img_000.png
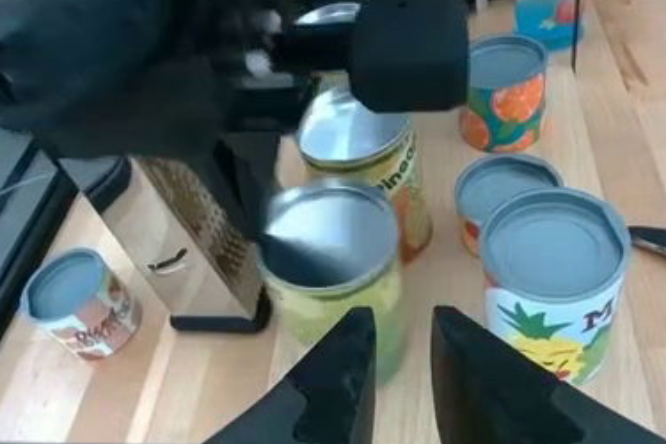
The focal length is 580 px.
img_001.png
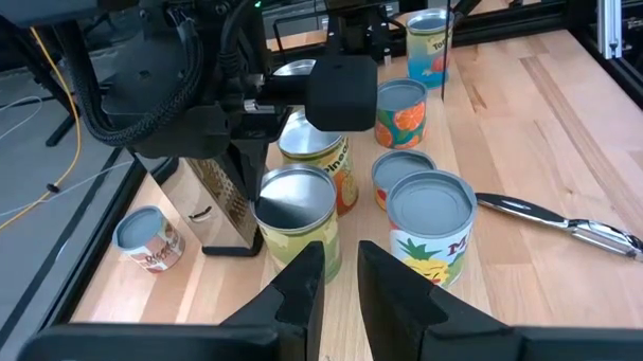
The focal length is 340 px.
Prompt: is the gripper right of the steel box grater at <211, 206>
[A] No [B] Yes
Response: B

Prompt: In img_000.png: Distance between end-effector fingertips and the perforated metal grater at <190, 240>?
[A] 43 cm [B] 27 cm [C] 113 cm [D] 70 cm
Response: B

